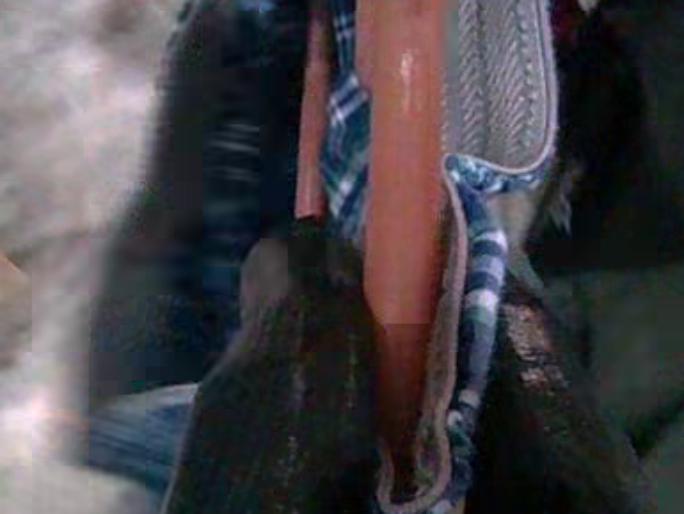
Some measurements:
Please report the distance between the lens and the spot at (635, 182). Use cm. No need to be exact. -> 49 cm.
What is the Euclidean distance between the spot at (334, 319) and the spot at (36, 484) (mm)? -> 844 mm.
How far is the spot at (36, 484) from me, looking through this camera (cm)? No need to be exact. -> 79 cm.
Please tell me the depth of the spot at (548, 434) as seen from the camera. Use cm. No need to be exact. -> 6 cm.
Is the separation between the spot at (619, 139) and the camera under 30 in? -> Yes.
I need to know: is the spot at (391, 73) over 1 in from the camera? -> Yes.
